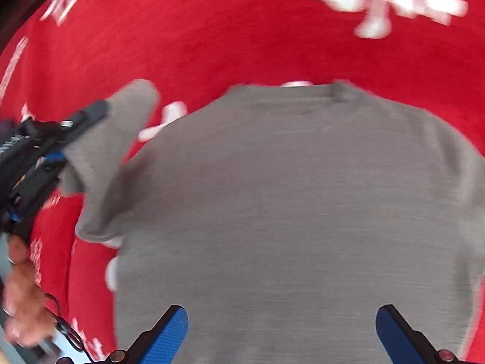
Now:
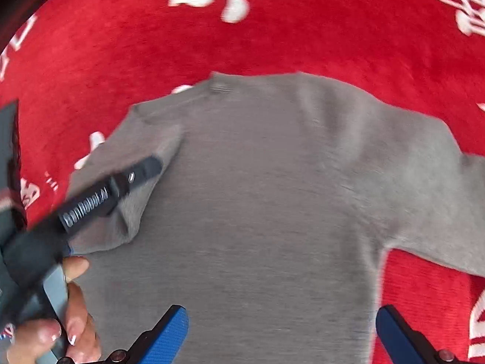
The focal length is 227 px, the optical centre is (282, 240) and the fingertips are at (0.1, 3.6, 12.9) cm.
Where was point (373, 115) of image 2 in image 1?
[475, 163]
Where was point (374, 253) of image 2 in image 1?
[476, 277]
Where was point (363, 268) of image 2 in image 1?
[469, 289]
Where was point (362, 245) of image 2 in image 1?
[470, 271]
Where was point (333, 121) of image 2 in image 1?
[450, 162]
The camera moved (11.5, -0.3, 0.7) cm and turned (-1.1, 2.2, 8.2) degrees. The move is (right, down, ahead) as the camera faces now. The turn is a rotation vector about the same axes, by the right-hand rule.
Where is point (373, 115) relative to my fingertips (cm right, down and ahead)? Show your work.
Same point in image 1: (475, 163)
Lens distortion: too large to triangulate
Depth by eye ~ 17.7 cm
Right of the camera ~ 8.6 cm
Down from the camera ~ -11.8 cm
Offset = (right, down, depth) - fingertips = (8.6, -11.8, 17.7) - (0.1, 3.6, 12.9) = (8.5, -15.4, 4.8) cm
Between the fingers? no
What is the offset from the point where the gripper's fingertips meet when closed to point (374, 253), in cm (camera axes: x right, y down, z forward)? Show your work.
Same point in image 1: (476, 277)
Lens distortion: too large to triangulate
Depth by eye ~ 15.5 cm
Right of the camera ~ 6.7 cm
Down from the camera ~ 0.9 cm
Offset = (right, down, depth) - fingertips = (6.7, 0.9, 15.5) - (0.1, 3.6, 12.9) = (6.6, -2.7, 2.6) cm
Between the fingers? no
